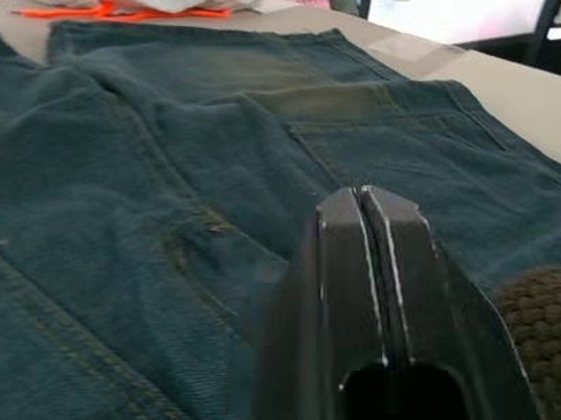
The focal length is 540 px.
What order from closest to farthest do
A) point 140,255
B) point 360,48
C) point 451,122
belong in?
1. point 140,255
2. point 451,122
3. point 360,48

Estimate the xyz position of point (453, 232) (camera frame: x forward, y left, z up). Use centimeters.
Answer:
(26.2, -8.4, -1.1)

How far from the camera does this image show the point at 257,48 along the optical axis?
1.575 ft

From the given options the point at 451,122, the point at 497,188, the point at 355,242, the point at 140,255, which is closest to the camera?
the point at 355,242

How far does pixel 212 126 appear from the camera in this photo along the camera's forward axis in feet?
0.996

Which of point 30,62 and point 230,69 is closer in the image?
point 30,62

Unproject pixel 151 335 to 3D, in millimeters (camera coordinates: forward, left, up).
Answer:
(181, 41, -40)

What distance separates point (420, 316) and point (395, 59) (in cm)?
50.8

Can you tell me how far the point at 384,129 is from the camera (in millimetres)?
351

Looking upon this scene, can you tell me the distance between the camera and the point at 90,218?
0.230 metres

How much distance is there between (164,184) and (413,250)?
201 mm

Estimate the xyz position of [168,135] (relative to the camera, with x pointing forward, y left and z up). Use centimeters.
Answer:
(29.1, 5.9, 4.0)

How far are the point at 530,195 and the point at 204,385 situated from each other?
22.3 cm

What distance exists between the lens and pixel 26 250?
0.692ft

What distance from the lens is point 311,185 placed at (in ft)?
0.886

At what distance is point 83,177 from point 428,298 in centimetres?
22.0

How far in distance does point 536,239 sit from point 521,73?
359 millimetres

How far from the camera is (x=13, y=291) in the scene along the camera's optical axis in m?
0.193

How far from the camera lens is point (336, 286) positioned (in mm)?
67

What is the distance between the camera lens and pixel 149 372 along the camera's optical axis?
16.9 centimetres

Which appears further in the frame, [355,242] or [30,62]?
[30,62]

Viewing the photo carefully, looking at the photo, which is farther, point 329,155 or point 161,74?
point 161,74

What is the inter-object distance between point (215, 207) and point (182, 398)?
10.1cm
